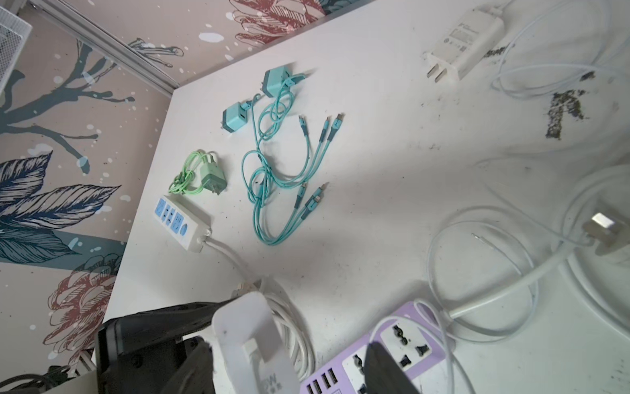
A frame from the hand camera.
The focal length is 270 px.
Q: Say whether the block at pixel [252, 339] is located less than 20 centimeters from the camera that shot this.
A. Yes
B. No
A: A.
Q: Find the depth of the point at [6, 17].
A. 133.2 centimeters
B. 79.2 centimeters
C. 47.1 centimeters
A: C.
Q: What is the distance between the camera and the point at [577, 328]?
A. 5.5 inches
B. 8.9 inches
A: B.
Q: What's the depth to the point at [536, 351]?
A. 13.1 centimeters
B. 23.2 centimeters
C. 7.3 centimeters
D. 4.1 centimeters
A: B.
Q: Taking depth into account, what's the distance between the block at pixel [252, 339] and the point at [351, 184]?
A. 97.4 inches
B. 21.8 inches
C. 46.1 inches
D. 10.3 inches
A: D.
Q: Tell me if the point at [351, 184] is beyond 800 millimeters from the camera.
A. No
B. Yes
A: A.
